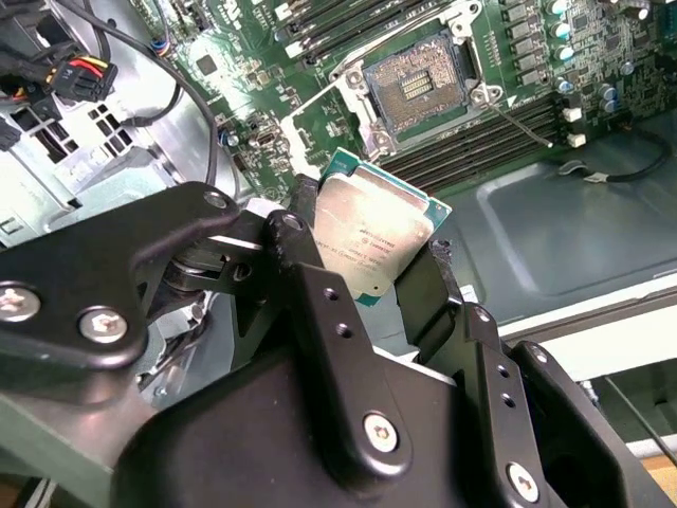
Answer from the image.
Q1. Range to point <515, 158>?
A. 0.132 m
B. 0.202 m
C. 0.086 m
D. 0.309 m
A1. D

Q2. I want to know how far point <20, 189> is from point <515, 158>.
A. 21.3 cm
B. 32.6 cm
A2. B

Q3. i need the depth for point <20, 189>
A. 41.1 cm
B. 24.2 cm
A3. B

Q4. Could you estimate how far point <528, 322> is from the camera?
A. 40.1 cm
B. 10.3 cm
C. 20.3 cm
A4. C

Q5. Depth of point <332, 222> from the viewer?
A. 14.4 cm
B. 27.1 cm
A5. A

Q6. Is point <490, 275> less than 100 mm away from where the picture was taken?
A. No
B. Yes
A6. A

